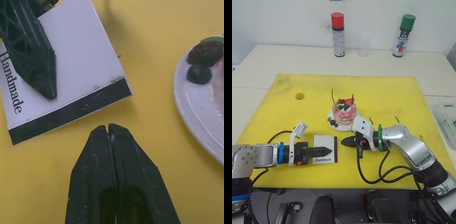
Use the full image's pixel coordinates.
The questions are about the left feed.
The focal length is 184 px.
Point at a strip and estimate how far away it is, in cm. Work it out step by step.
Location: (71, 112)
Edges: (11, 137), (128, 85)
Span in the image = sqrt((128 - 11)**2 + (137 - 85)**2) = 128 px
Actual span ~ 8.2 cm
Depth = focal length * actual span / span in the image = 184 * 8.2 / 128 = 11.8 cm
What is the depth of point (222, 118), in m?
0.099
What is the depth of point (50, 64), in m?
0.112
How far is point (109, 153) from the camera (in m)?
0.071
